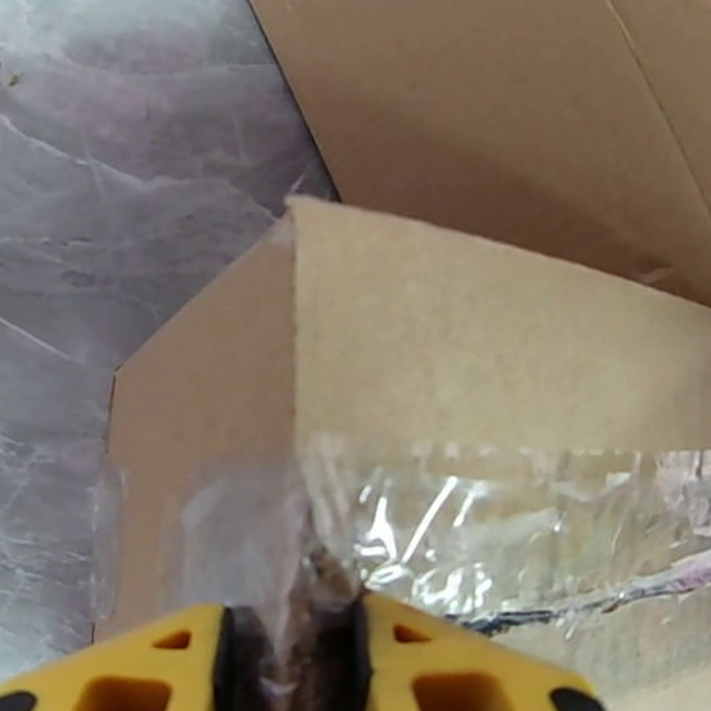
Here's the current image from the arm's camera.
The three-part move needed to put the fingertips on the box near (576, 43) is 3 in right, 3 in up and 5 in forward.
